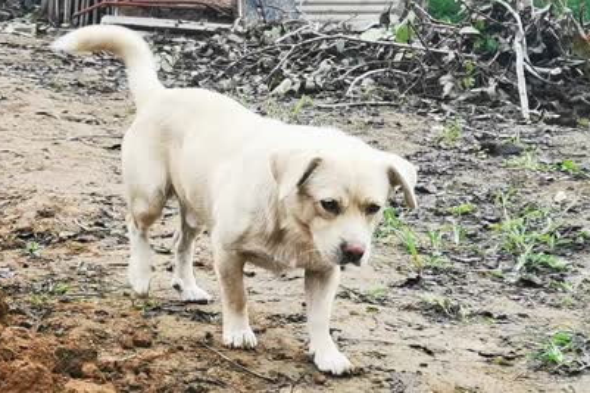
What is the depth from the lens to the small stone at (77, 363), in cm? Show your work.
Edge pixels: (55, 356), (97, 356)
True size across the view ≈ 15.3 cm
Size in pixels = 97 - 55 = 42 px
Focal length ≈ 1150 px
Depth = focal length × true size / size in pixels = 1150 × 15.3 / 42 = 418.9 cm
